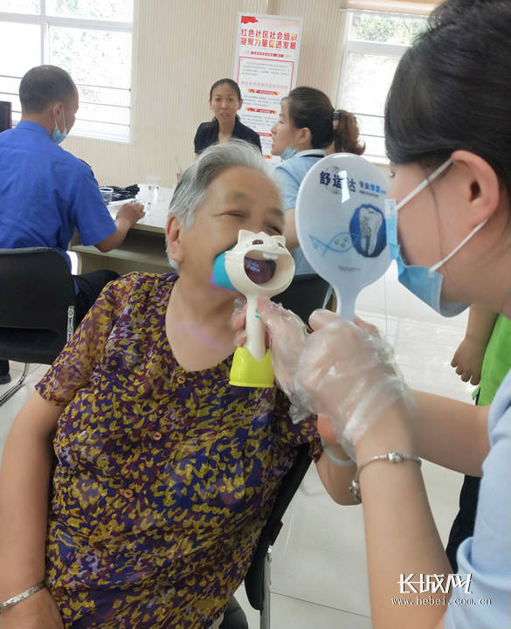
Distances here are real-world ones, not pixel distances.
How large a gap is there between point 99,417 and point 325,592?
1149 millimetres

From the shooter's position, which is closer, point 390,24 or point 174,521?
point 174,521

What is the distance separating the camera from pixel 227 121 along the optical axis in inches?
181

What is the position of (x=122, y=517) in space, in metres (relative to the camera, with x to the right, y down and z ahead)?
(-0.26, 0.40, 1.05)

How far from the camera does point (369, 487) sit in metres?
0.65

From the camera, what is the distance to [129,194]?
3574 millimetres

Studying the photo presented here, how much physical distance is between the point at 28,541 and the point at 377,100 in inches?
264

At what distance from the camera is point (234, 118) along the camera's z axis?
4.66 meters

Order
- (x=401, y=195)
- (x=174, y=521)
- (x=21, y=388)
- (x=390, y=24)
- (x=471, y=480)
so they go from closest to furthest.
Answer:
(x=401, y=195) → (x=174, y=521) → (x=471, y=480) → (x=21, y=388) → (x=390, y=24)

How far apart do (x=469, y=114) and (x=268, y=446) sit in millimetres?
749

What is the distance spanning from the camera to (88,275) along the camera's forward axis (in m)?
2.54

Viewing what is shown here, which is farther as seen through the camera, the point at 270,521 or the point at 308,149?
the point at 308,149

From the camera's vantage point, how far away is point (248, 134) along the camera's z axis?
4.70 meters

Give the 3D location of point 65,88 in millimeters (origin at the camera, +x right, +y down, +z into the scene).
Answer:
(-877, -1040, 2453)

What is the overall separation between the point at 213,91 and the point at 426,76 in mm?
4232

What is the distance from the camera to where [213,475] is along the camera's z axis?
1058mm

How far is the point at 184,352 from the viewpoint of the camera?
118 centimetres

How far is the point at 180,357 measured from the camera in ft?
3.82

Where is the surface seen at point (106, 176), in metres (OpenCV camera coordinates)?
(-2.03, -1.88, 7.24)

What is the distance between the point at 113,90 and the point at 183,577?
282 inches

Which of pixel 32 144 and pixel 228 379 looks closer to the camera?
pixel 228 379

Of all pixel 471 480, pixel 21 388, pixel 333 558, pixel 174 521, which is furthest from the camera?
pixel 21 388

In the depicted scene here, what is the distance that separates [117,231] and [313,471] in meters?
1.46
